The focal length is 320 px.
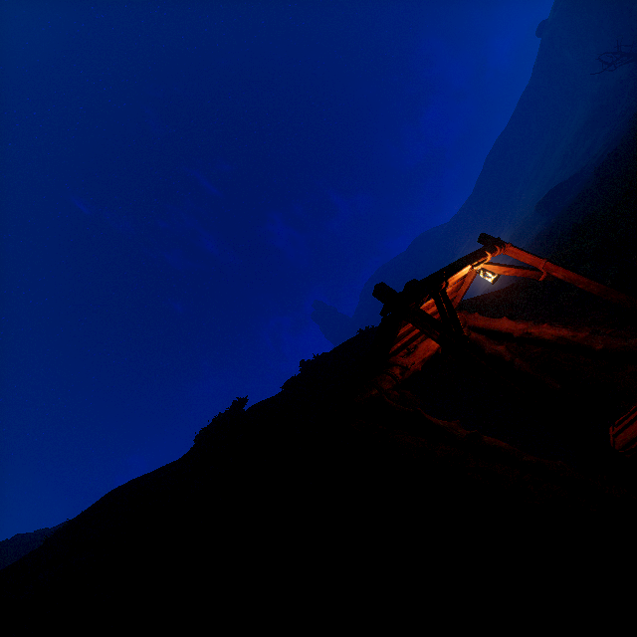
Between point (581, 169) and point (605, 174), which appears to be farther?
point (581, 169)

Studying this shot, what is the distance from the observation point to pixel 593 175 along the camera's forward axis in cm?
3067

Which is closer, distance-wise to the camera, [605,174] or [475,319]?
[475,319]

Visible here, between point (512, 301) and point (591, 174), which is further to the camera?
point (591, 174)

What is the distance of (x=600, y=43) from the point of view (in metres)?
51.7

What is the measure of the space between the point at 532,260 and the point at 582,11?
80601mm

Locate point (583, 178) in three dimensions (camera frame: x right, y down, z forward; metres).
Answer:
(31.31, -16.51, 37.59)

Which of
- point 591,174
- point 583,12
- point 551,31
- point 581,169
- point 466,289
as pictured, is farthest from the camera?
point 551,31

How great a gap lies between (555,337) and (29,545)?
3629 centimetres

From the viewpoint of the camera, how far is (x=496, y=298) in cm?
1189

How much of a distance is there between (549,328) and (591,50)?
78783mm

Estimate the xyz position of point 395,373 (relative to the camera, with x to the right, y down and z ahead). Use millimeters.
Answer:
(1665, 1192, 6875)

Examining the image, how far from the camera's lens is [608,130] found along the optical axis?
45.3 meters

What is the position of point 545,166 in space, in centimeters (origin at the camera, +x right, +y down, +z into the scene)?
(4807, -3208, 6731)

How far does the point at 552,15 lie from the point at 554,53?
6663 millimetres

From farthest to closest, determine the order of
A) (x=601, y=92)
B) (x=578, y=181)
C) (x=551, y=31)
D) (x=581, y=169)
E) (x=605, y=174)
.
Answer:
(x=551, y=31) → (x=601, y=92) → (x=581, y=169) → (x=578, y=181) → (x=605, y=174)

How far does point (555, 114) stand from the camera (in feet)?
231

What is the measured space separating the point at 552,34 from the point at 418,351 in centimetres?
9499

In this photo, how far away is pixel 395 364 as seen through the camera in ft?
23.4

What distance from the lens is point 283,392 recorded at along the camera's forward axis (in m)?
11.0

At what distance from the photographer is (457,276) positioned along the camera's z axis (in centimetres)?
619

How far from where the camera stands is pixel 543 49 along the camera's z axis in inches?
2817

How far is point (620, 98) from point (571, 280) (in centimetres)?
6142
